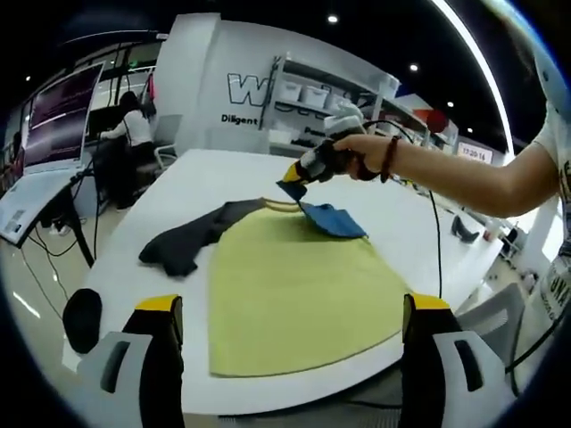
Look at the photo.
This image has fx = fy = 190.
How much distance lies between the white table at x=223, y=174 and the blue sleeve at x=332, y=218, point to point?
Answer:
Roughly 0.436 meters.
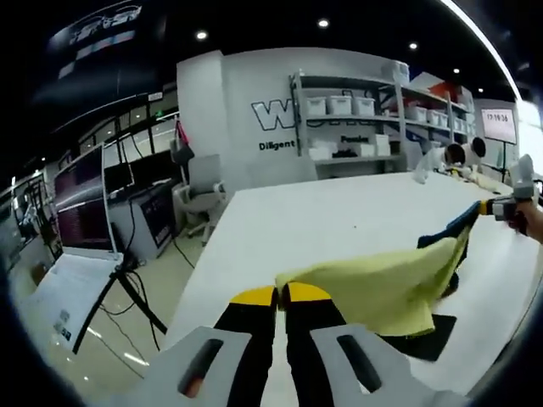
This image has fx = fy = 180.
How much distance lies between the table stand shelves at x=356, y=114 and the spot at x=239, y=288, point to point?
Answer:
Roughly 2.327 meters.
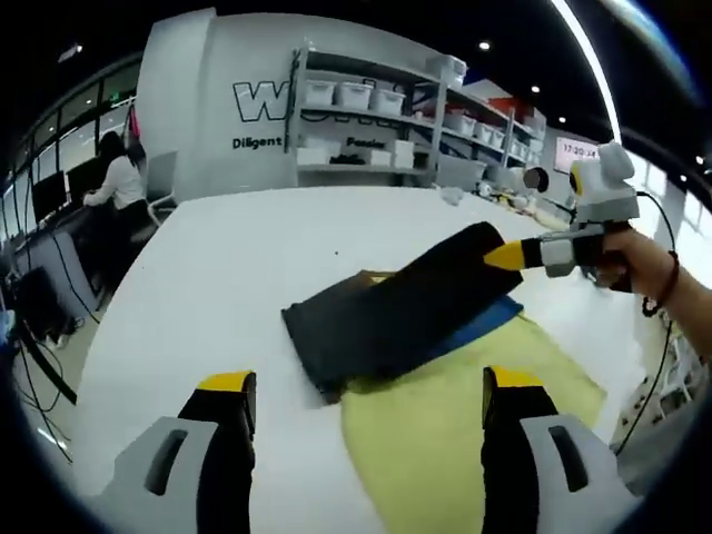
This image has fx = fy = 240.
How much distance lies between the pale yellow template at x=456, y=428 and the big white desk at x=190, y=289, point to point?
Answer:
Roughly 0.426 meters.
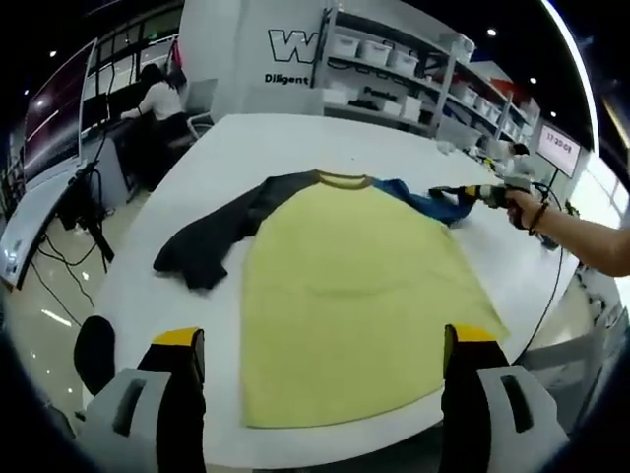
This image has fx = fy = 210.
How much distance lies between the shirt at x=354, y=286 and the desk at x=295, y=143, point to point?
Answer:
Roughly 0.496 meters.
